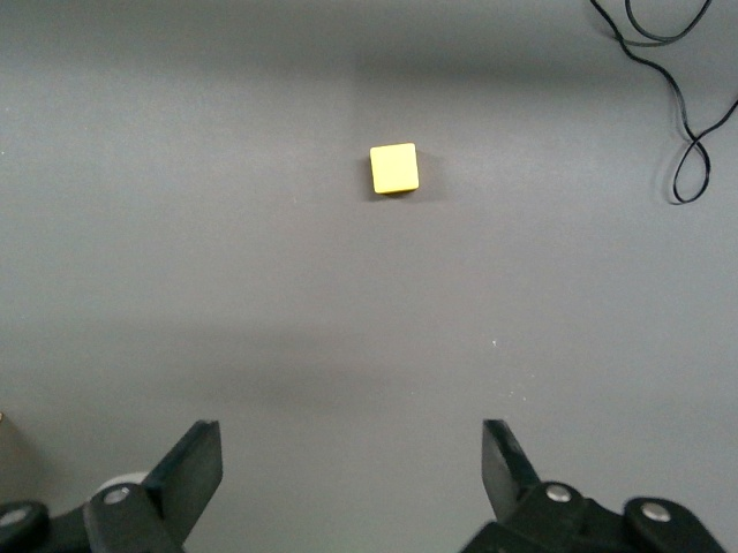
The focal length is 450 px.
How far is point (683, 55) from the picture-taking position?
506 millimetres

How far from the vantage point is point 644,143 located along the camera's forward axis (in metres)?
0.521

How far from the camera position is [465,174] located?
54.1 centimetres

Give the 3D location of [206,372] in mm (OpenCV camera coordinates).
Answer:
(-223, 128, 601)

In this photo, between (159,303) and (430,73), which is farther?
(159,303)

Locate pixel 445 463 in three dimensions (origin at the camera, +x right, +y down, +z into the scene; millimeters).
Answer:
(98, 249, 595)

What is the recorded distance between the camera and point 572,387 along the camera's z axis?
56.8 cm

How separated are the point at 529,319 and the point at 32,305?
26.21 inches

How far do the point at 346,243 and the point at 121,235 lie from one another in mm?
298

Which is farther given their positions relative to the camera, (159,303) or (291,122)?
(159,303)

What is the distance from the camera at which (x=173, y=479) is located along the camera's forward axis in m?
0.117

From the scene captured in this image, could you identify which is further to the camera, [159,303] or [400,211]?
[159,303]

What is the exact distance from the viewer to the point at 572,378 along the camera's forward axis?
566mm

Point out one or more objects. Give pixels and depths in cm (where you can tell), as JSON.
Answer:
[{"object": "cable", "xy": [684, 108]}, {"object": "block", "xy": [394, 168], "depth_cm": 49.5}]

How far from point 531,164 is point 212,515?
0.641 m

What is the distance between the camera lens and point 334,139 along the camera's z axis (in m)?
0.547

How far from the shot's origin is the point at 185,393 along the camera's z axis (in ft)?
1.993

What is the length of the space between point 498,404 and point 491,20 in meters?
0.471
